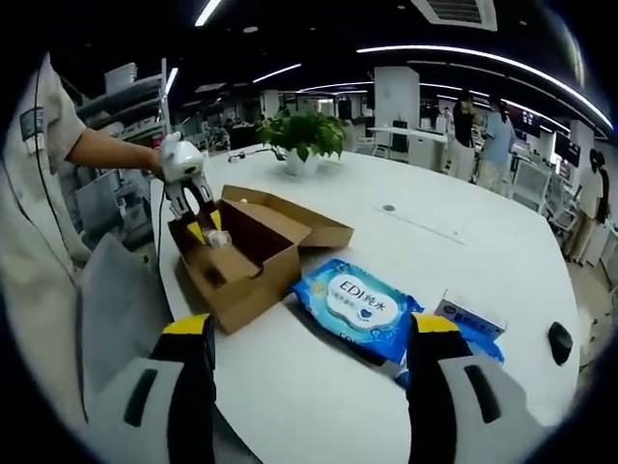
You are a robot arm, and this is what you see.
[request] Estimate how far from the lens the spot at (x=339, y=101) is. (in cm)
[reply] Approximately 529.2 cm.
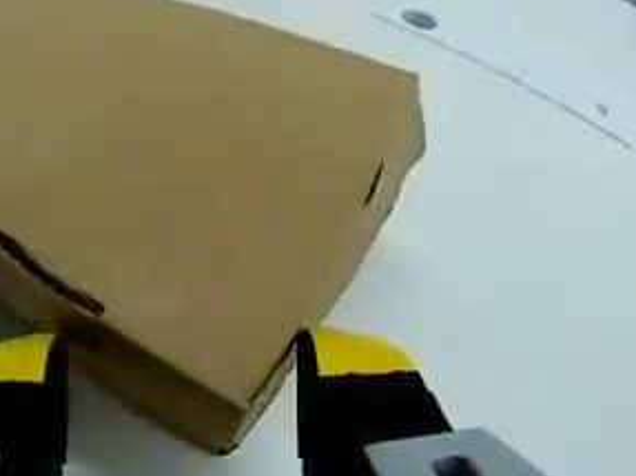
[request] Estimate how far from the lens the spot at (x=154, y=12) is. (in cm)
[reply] Approximately 18.1 cm.
